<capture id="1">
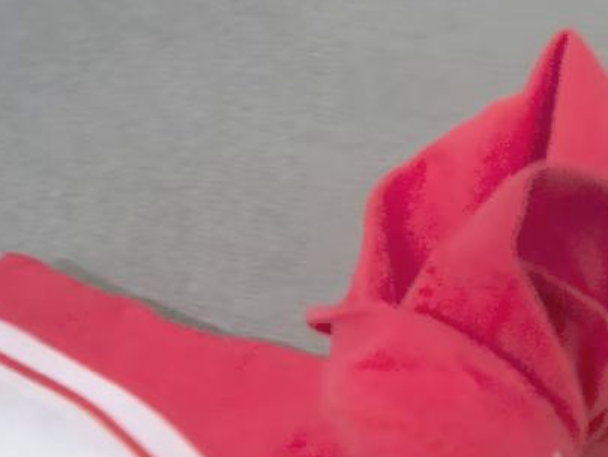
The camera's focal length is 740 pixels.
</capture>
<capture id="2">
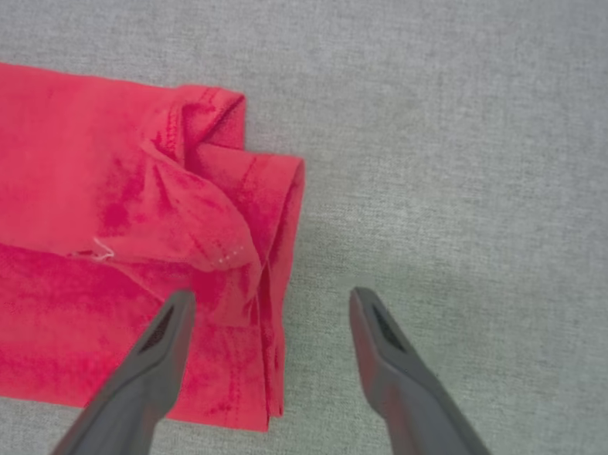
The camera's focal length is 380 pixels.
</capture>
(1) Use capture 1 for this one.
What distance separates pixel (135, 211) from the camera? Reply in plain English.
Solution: Along the camera's viewing axis, pixel (135, 211) is 330 mm out.
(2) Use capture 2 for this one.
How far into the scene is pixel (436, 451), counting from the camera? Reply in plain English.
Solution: The estimated depth of pixel (436, 451) from the camera is 66 mm.
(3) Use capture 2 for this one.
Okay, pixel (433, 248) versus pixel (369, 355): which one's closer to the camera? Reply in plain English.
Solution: Measured from the camera, the closer of pixel (433, 248) and pixel (369, 355) is pixel (369, 355).
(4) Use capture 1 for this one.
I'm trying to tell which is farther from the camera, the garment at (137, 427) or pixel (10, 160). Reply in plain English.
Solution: As for the garment at (137, 427) and pixel (10, 160), the farther away is pixel (10, 160).
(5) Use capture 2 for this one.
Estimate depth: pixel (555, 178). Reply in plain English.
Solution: Pixel (555, 178) lies at roughly 180 mm from the camera.
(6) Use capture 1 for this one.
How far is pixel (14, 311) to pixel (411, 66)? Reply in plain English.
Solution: Going straight from pixel (14, 311) to pixel (411, 66) covers 179 mm.
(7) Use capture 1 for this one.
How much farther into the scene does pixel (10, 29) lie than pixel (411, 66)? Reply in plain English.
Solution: The front-to-back separation from pixel (411, 66) back to pixel (10, 29) is 121 mm.
